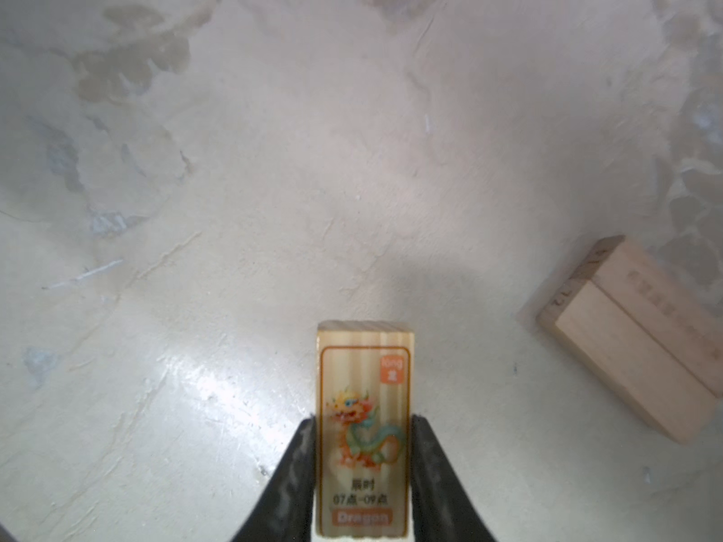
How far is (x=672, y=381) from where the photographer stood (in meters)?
0.13

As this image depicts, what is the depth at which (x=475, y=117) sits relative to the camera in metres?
0.15

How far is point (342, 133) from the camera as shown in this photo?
14.9 centimetres

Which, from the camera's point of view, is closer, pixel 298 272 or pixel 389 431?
pixel 389 431

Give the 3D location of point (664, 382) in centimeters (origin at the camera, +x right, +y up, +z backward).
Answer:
(13.2, -4.5, -13.3)

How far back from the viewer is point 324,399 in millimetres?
89

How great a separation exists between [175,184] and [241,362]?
86 millimetres

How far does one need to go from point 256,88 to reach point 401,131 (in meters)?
0.07

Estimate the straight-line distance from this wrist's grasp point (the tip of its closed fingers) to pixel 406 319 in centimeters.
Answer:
6.2

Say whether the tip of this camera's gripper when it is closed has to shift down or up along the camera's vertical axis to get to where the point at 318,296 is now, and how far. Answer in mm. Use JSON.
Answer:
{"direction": "up", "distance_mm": 38}

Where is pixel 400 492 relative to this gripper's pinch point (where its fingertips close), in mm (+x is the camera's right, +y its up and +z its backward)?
(12, -10, 8)

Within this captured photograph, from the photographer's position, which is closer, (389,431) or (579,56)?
(389,431)

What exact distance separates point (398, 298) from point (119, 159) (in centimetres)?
14.9

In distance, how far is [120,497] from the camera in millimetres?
145

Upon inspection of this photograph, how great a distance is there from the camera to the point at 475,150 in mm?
149

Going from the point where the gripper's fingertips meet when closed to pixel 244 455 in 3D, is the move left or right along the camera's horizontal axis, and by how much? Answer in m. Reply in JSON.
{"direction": "left", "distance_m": 0.055}

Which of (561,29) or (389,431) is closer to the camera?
(389,431)

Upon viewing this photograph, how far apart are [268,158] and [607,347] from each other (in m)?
0.17

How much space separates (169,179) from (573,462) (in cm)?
23.2

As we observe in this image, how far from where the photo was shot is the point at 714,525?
5.73 inches

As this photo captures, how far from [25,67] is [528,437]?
0.30m

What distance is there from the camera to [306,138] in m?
0.15

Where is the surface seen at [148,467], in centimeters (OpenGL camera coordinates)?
(-10.0, -8.6, -14.5)

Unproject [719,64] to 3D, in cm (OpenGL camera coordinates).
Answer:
(17.8, 9.7, -15.0)

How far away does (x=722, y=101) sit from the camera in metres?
0.15
